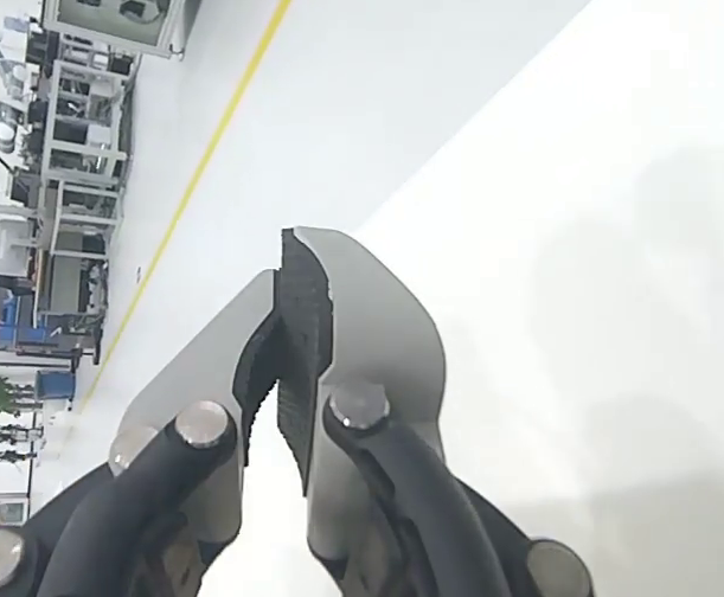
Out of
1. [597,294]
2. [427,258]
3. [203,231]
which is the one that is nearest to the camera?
[597,294]

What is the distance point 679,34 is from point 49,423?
6.578 meters

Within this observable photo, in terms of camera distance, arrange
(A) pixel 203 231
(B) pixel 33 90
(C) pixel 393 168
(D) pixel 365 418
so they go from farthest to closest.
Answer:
(B) pixel 33 90
(A) pixel 203 231
(C) pixel 393 168
(D) pixel 365 418

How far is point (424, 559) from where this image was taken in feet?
0.228

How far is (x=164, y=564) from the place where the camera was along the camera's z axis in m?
0.075

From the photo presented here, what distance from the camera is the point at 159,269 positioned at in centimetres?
351.1

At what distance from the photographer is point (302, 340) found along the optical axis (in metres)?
0.109

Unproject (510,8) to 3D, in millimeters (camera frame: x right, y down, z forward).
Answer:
(290, -576, 1133)

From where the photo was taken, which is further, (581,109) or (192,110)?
(192,110)

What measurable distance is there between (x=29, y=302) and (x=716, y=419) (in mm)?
5722

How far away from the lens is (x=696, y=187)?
220 millimetres

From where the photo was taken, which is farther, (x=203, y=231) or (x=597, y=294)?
(x=203, y=231)

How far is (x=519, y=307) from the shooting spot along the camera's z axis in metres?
0.292

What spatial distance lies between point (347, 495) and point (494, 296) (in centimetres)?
23.4

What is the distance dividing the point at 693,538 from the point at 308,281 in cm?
19.0

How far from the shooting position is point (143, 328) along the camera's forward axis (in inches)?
146.94

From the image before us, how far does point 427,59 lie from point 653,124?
1220mm

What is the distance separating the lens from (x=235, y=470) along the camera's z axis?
0.275 feet

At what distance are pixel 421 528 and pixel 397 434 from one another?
1.5cm

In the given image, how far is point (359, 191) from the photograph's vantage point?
1.572 meters

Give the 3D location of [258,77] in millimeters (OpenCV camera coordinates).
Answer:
(-439, -914, 2284)

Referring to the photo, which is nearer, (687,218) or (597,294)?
(687,218)

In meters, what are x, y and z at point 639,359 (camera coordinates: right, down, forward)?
(0.108, 0.024, 0.237)
